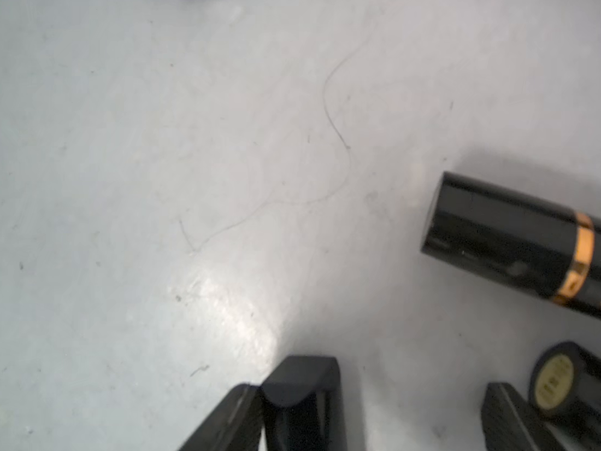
Operator: Can you tell how far the surface at [6, 385] is from the camera (mm)?
Robot: 144
Operator: Distance of the black lipstick seen at [308, 427] relative to the tabletop seen at [89, 151] (mm)?
Robot: 95
Operator: From this vantage point, how far off is the tabletop seen at [89, 151] (mm)?
Robot: 121
Operator: Could you estimate how far the surface at [464, 129] is from the camera (mm)?
Robot: 84
Operator: Note to self: check how much farther the surface at [108, 404] is from the camera than the black lipstick seen at [308, 427]. In mm, please.
Robot: 43
Operator: What's the camera's distance to the surface at [170, 265] (mm)?
Robot: 117
Operator: Say the depth of the surface at [300, 112]. In mm, please.
Robot: 98
Operator: Let me know the depth of the surface at [183, 33]. In mm, please.
Robot: 106
